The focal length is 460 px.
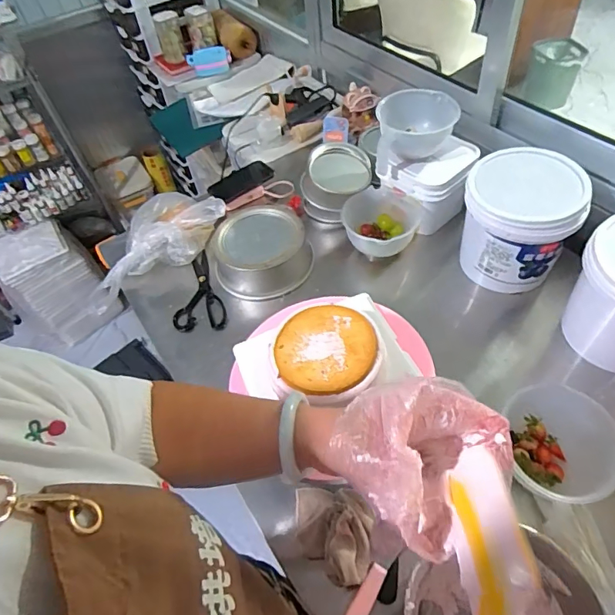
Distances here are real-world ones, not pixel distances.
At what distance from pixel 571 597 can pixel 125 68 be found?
2181mm

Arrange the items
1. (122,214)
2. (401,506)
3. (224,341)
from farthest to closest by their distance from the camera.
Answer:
(122,214) > (224,341) > (401,506)

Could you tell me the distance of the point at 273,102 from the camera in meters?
1.299

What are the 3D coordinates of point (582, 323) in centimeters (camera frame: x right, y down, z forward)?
(46.5, 2.6, 76.7)

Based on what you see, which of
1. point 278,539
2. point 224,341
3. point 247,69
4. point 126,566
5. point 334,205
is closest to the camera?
point 126,566

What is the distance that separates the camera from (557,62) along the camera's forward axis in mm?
2288

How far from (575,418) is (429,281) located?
43.6 cm

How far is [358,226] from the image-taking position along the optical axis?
960mm

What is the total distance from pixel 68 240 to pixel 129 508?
5.414 feet

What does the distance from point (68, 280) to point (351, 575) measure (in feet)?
5.049

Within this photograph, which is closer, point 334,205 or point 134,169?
point 334,205

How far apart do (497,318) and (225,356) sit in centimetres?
55.9

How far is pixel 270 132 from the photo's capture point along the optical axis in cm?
123.8

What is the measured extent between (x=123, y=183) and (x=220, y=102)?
72.0 centimetres

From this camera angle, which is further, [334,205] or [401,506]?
[334,205]

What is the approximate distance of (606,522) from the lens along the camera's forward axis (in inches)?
25.16

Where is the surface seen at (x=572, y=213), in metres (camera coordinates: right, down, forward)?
(0.420, -0.149, 0.716)

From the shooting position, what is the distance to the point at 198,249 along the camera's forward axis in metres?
0.991

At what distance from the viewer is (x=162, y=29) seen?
1530 millimetres

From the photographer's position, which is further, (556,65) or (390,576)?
(556,65)

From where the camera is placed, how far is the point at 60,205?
5.636 feet

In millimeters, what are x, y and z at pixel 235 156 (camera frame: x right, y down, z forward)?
(-194, -410, 1262)

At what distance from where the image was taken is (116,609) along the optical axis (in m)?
0.258
